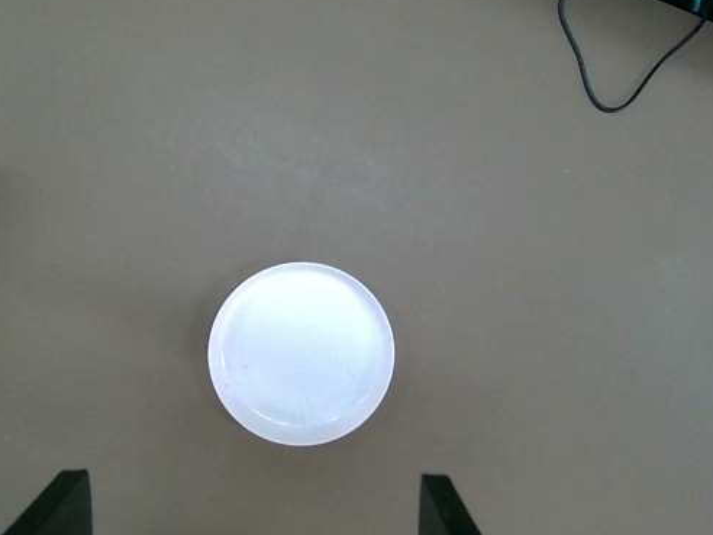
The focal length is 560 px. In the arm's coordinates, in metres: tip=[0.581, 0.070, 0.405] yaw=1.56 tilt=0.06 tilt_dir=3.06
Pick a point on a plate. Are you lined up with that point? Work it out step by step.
Plate: pixel (302, 338)
Where the gripper would land: (282, 319)
Error right in the image ≈ 0.020 m
Error up in the image ≈ -0.020 m
Image right, in the arm's axes = (cos(yaw), sin(yaw)) = (cos(1.56), sin(1.56)) = (0.011, 1.000)
Image up, in the arm's axes = (-sin(yaw), cos(yaw)) = (-1.000, 0.011)
Move = error right × image right + error up × image up = 0.020 × (0.011, 1.000) + (-0.020) × (-1.000, 0.011) = (0.020, 0.020) m
Goal = tip + move = (0.581, 0.070) + (0.020, 0.020) = (0.601, 0.090) m
Length of the move = √(0.020² + 0.020²) = 0.028 m
Lined up (within 0.02 m)? 0.028 ≥ 0.02, so no
